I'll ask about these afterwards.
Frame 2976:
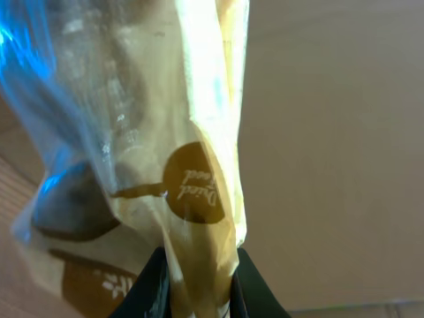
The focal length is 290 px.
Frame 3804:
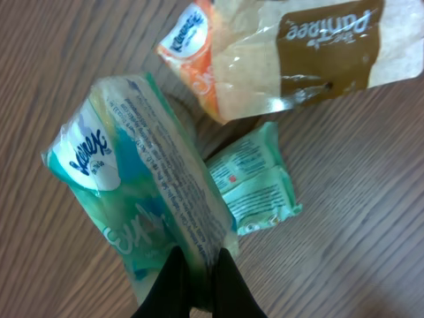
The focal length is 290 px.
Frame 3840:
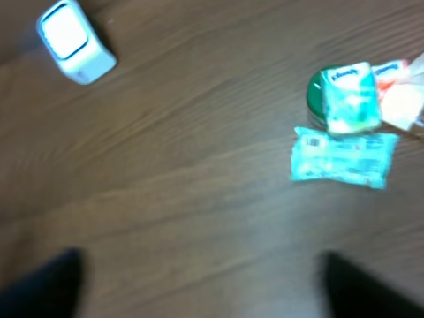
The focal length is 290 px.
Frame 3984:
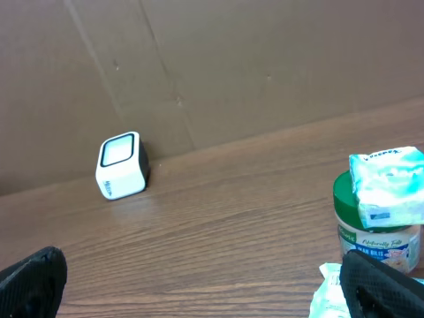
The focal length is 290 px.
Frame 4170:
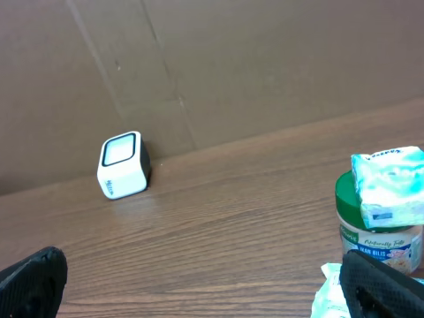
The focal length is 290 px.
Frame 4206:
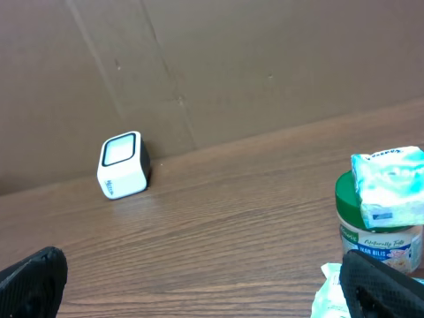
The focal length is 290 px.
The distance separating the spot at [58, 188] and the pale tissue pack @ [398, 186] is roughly 73 cm.
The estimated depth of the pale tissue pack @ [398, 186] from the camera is 20 cm.
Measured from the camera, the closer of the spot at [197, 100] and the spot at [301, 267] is the spot at [301, 267].
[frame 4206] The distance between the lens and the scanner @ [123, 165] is 53 cm.
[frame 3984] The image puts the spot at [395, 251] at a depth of 22 cm.
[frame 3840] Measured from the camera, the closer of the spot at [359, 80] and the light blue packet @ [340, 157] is the spot at [359, 80].
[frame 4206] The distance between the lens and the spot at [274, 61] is 55 cm.
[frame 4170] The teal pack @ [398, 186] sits 20 cm from the camera.
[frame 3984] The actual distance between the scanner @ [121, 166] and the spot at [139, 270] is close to 23 cm.
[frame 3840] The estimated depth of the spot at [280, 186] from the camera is 43 cm.
